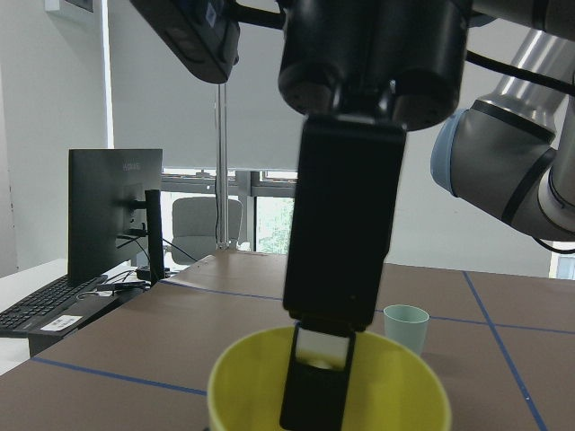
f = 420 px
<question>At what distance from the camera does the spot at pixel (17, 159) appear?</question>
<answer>206.2 centimeters</answer>
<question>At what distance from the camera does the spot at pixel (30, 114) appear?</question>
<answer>213.1 centimeters</answer>
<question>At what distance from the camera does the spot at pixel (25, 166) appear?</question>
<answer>210.7 centimeters</answer>
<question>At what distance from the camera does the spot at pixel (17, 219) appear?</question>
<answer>206.8 centimeters</answer>
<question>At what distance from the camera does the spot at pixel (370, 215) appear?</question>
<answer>12.5 centimeters</answer>
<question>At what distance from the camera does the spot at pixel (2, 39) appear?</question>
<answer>196.3 centimeters</answer>
